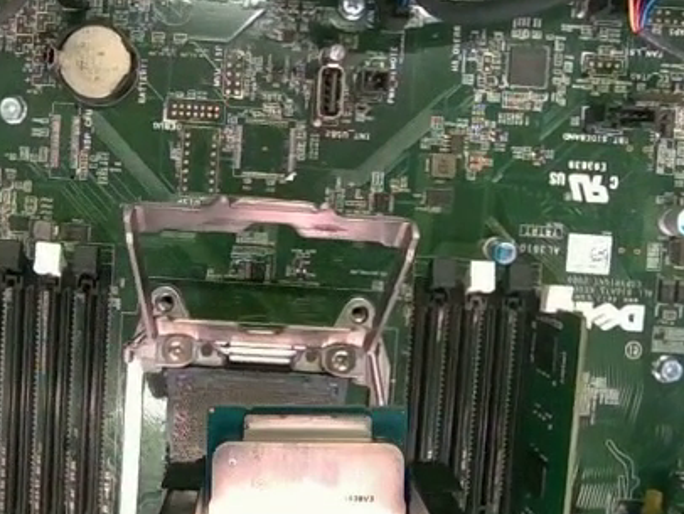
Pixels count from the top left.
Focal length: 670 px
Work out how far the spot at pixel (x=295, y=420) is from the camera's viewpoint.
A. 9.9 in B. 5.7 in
B.
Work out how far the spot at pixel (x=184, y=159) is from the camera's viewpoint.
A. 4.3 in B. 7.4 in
B.
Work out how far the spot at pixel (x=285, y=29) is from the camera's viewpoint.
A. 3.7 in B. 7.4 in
B.
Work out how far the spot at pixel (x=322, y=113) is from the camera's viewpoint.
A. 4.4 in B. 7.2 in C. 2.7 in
B.
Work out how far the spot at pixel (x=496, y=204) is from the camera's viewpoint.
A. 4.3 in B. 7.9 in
B.
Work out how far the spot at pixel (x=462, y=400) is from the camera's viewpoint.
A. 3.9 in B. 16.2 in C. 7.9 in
C.
